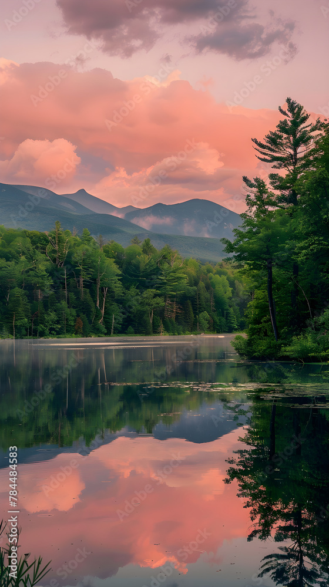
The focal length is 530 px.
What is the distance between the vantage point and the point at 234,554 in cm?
764

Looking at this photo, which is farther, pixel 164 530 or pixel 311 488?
pixel 311 488

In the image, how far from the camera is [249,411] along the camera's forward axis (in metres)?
19.4

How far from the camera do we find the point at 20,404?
842 inches

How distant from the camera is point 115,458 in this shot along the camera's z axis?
12.8 meters

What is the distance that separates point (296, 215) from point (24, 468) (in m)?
37.3

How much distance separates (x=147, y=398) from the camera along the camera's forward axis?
22828mm

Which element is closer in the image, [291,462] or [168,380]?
[291,462]

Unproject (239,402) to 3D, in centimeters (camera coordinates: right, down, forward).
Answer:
(311, 451, 2166)

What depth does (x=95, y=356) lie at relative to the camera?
177 ft

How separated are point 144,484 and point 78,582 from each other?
397cm

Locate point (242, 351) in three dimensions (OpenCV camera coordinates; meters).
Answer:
(7.36, 5.43, 49.41)

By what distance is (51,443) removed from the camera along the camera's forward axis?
1461 cm

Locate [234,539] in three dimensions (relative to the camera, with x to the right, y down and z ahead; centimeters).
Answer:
(108, 381, 814)

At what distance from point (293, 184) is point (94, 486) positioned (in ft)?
141

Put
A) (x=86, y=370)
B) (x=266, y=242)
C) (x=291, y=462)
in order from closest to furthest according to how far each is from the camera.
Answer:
1. (x=291, y=462)
2. (x=86, y=370)
3. (x=266, y=242)

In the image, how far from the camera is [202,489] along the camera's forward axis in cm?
1041

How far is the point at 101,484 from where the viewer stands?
35.2ft

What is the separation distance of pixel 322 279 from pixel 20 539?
34.3 metres

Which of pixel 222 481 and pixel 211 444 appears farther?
pixel 211 444

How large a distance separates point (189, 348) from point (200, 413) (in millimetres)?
53232

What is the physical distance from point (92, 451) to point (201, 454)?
2826 mm

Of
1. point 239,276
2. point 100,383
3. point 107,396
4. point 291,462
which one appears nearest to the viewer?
point 291,462
